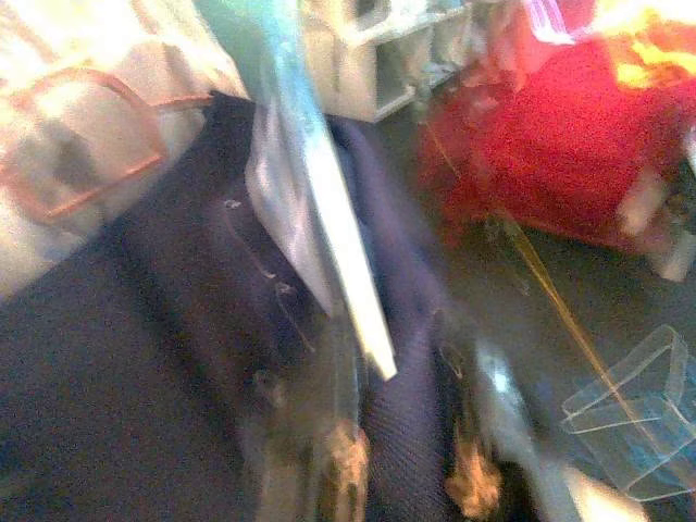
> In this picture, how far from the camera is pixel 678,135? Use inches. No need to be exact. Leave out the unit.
33
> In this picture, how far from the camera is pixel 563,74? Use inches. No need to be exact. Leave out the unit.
34
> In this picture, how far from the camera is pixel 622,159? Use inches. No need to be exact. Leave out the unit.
34
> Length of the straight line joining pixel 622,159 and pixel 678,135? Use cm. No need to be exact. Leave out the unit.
11
